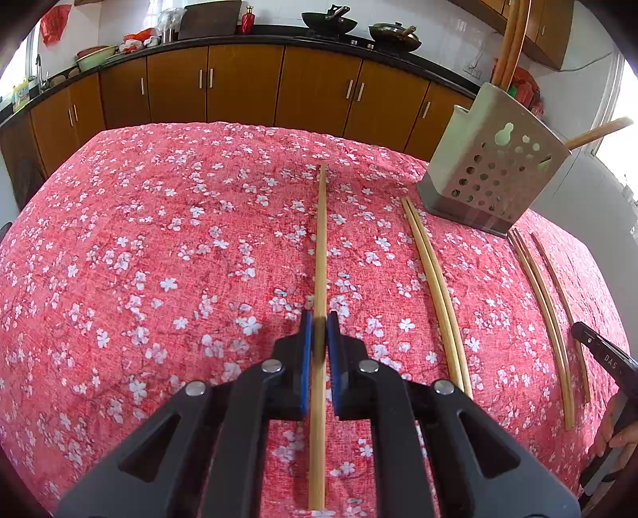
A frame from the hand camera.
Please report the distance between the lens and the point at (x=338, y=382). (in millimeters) I'd estimate 72 millimeters.
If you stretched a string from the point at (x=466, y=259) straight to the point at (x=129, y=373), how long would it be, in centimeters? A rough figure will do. Best guess: 26 centimeters.
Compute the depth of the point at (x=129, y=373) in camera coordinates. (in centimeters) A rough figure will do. I'd estimate 9 centimeters.
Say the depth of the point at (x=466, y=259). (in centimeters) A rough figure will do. 19 centimeters or so.
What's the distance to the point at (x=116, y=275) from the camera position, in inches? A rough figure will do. The depth is 5 inches.
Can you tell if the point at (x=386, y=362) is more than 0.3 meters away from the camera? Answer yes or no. No.
